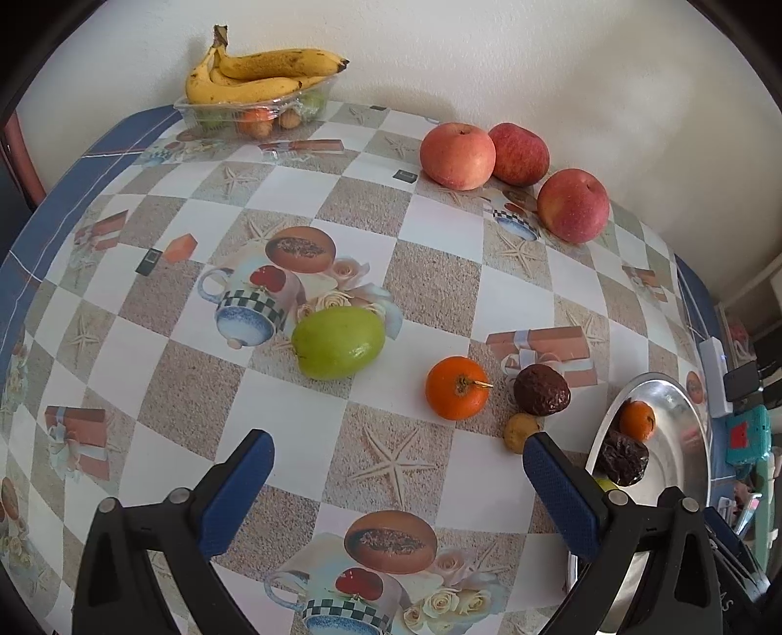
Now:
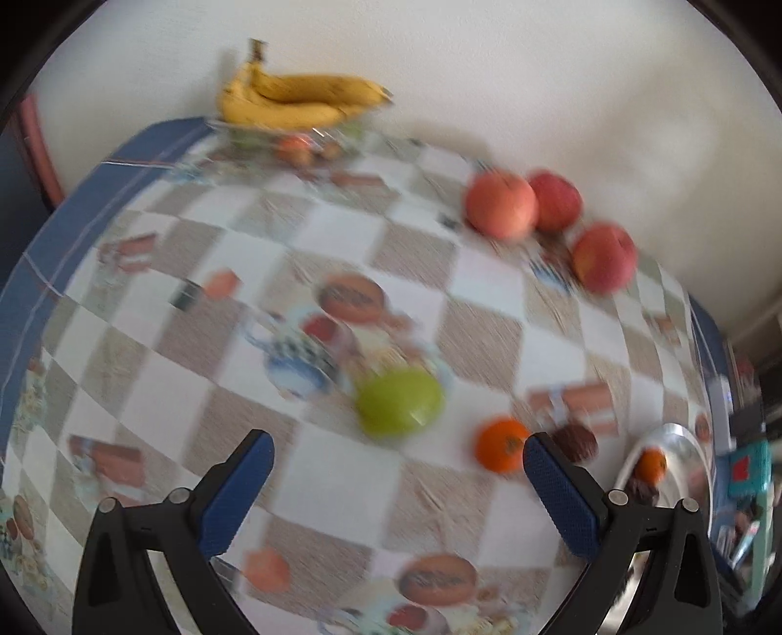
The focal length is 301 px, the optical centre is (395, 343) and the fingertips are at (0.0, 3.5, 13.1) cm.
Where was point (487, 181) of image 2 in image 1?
[442, 132]
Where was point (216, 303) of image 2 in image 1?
[176, 266]
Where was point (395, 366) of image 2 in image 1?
[337, 308]
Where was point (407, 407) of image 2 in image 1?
[342, 342]
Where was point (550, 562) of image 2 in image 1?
[524, 528]
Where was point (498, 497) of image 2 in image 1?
[456, 448]
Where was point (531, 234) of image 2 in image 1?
[493, 184]
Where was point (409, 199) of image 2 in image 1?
[367, 158]
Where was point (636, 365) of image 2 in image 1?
[616, 316]
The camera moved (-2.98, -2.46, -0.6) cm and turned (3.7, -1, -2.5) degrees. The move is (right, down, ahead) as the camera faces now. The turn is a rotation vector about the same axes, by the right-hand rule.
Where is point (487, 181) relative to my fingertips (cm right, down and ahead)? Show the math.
Match in image 1: (442, 132)
Lens distortion: too large to triangulate
Depth by eye ~ 23.0 cm
Right of the camera ~ 8.1 cm
Down from the camera ~ -14.3 cm
From the fingertips = (right, down, depth) - fingertips = (8.1, -14.3, 23.0) - (0.0, 3.5, 13.1) = (8.1, -17.8, 9.9) cm
Would the fingertips close on that exact spot? no
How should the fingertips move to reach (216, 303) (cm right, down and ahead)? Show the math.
Match in image 1: (176, 266)
Lens distortion: too large to triangulate
Depth by eye ~ 18.8 cm
Right of the camera ~ -12.9 cm
Down from the camera ~ -2.9 cm
From the fingertips = (right, down, depth) - fingertips = (-12.9, -2.9, 18.8) - (0.0, 3.5, 13.1) = (-12.9, -6.4, 5.7) cm
Would the fingertips close on that exact spot? no
